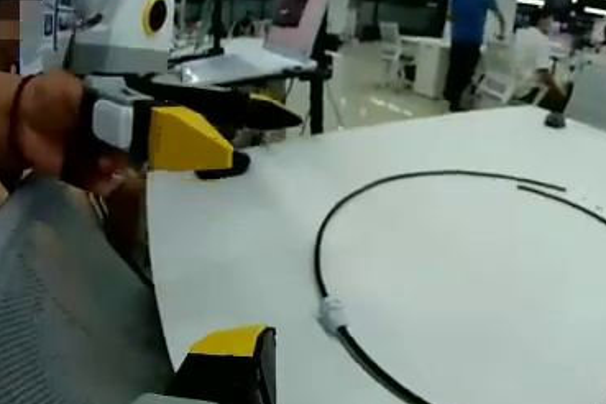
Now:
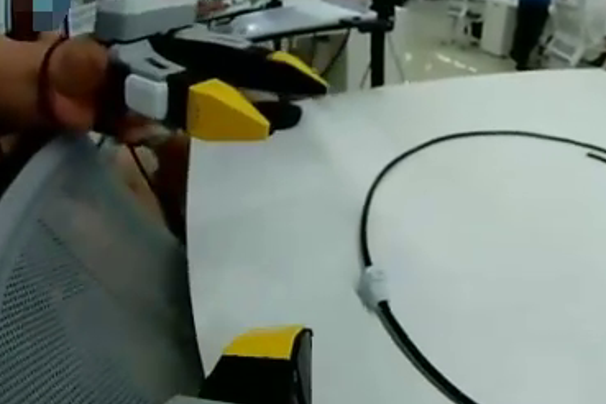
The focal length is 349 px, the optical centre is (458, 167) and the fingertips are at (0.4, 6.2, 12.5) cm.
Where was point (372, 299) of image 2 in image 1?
[332, 325]
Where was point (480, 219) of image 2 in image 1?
[424, 251]
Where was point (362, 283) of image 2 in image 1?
[321, 312]
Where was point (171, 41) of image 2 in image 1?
[146, 82]
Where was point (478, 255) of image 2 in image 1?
[425, 282]
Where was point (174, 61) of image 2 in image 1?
[144, 93]
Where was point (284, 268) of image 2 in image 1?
[247, 301]
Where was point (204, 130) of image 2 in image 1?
[165, 157]
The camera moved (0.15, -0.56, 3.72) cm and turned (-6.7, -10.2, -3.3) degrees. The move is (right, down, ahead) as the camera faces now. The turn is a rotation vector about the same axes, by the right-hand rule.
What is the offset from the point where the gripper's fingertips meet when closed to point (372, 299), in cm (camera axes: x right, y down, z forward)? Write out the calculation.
In image 1: (332, 325)
Lens distortion: too large to triangulate
Estimated depth ~ 24.7 cm
Right of the camera ~ -6.5 cm
Down from the camera ~ 10.1 cm
Offset = (right, down, depth) - fingertips = (-6.5, 10.1, 24.7) - (0.4, 6.2, 12.5) = (-6.9, 3.9, 12.2) cm
Between the fingers? no
